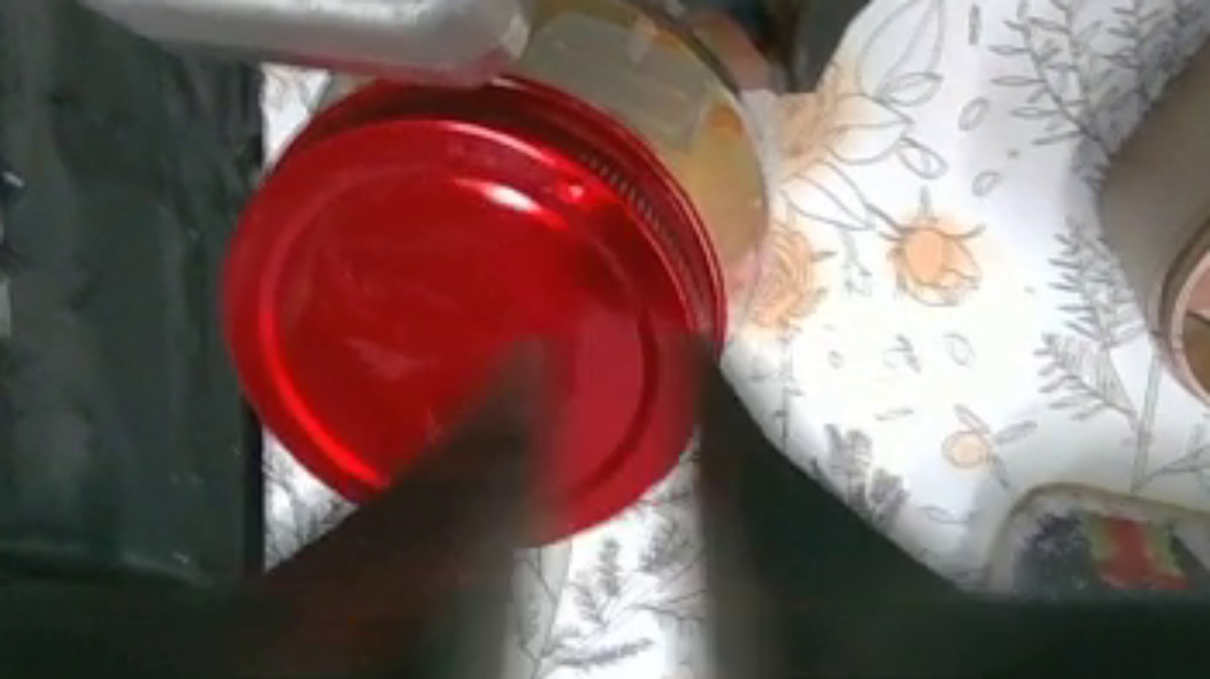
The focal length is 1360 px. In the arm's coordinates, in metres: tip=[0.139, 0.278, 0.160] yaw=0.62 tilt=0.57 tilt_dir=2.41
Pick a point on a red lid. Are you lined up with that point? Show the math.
Red lid: pixel (436, 229)
Where the gripper would land: (630, 316)
Gap right in the picture ≈ -0.022 m
Gap up in the picture ≈ 0.010 m
Picture right, in the arm's axes = (cos(yaw), sin(yaw)) = (cos(0.62), sin(0.62)) = (0.814, 0.581)
Picture up, in the arm's axes = (-sin(yaw), cos(yaw)) = (-0.581, 0.814)
Move = gap right × picture right + gap up × picture up = -0.022 × (0.814, 0.581) + 0.010 × (-0.581, 0.814) = (-0.024, -0.005) m
Target = tip + move = (0.139, 0.278) + (-0.024, -0.005) = (0.115, 0.273) m
Length of the move = √((-0.024)² + (-0.005)²) = 0.025 m
Lined up (within 0.02 m)? 0.025 ≥ 0.02, so no
